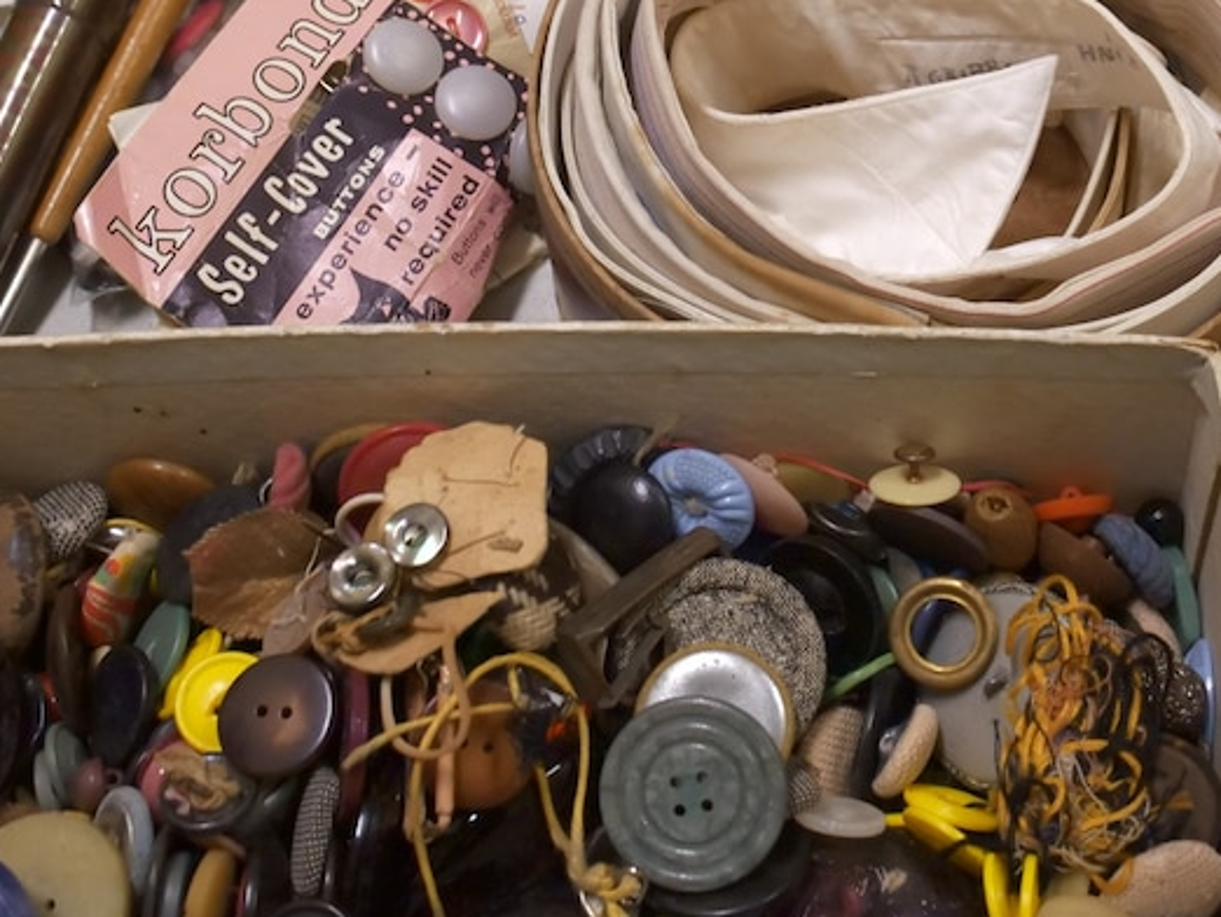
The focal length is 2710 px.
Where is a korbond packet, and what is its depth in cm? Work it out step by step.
Location: (302, 176)
Edges: (83, 204), (504, 153)
Span in pixels = √((504 - 83)² + (204 - 153)²) = 424 px
True span ≈ 8.9 cm
Depth = focal length × true span / span in pixels = 2710 × 8.9 / 424 = 56.9 cm
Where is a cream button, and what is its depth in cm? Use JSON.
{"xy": [69, 892], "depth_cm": 47.7}
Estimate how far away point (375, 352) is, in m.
0.497
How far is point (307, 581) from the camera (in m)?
0.503
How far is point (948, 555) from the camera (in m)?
0.516
